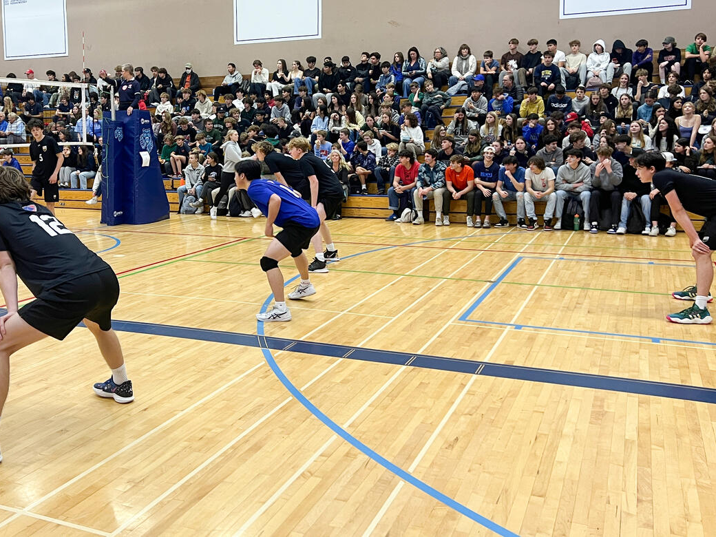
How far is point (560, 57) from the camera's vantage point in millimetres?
16788

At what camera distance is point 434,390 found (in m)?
4.63

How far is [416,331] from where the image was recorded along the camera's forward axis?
5988mm

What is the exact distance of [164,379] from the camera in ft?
15.8

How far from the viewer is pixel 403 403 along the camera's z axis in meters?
4.39

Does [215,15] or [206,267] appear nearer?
[206,267]

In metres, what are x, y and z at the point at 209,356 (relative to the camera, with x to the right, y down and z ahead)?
(-1.10, 0.65, 5.30)

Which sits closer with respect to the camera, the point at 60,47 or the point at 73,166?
the point at 73,166

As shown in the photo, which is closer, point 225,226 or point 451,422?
point 451,422

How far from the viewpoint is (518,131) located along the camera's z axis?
14.6 meters

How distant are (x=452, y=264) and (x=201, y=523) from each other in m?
6.42

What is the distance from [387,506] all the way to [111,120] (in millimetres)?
11283

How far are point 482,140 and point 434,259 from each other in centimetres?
580

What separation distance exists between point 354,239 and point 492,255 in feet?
8.21

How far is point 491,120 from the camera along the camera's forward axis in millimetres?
14624

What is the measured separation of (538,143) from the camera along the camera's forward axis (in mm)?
13997

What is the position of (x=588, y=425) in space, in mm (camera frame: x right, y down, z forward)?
(1287, 876, 4071)

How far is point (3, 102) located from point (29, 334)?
18.5 m

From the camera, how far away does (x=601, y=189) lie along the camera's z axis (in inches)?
478

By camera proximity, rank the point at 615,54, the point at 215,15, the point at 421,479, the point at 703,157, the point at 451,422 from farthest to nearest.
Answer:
the point at 215,15, the point at 615,54, the point at 703,157, the point at 451,422, the point at 421,479

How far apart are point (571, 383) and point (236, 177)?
3268 millimetres

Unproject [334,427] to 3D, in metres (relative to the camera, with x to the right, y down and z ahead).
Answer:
(-0.13, 0.89, 4.04)

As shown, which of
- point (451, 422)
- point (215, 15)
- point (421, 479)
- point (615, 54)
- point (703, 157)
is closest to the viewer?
point (421, 479)
